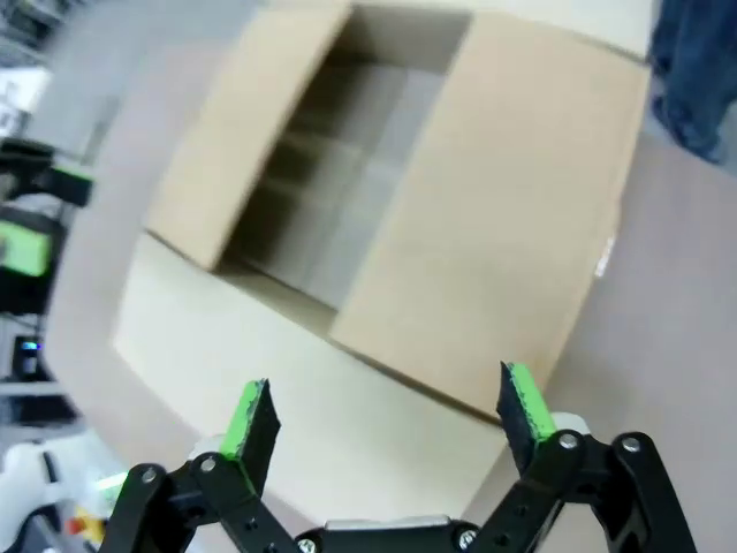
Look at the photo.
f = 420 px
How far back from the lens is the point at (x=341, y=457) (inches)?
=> About 9.8 inches from the camera.
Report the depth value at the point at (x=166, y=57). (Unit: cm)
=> Approximately 54.7 centimeters.
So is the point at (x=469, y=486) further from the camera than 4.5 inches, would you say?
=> yes
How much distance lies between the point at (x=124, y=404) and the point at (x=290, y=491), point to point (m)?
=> ~0.352 meters
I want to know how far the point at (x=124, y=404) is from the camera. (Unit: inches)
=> 19.0 inches from the camera.
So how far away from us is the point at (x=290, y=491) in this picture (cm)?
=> Close to 26.1 centimeters.
